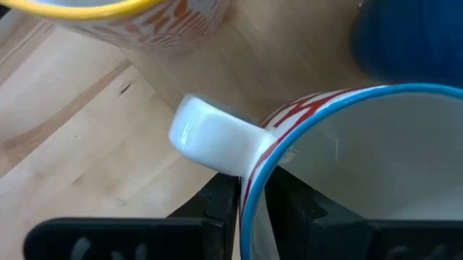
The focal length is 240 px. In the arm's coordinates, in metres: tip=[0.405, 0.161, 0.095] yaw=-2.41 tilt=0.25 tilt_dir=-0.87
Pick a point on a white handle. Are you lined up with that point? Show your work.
White handle: at (222, 143)
Spot straight below the gripper: (244, 142)
Gap right in the image ≈ -0.014 m
Gap up in the image ≈ 0.017 m
Image right, in the arm's axes = (cos(yaw), sin(yaw)) = (cos(-2.41), sin(-2.41)) = (-0.744, -0.668)
Image up, in the arm's axes = (-sin(yaw), cos(yaw)) = (0.668, -0.744)
Move = gap right × image right + gap up × image up = -0.014 × (-0.744, -0.668) + 0.017 × (0.668, -0.744) = (0.022, -0.003) m
Target = tip + move = (0.405, 0.161) + (0.022, -0.003) = (0.427, 0.158) m
Distance to move = √(0.022² + (-0.003)²) = 0.022 m
Lined up (within 0.02 m)? 0.022 ≥ 0.02, so no
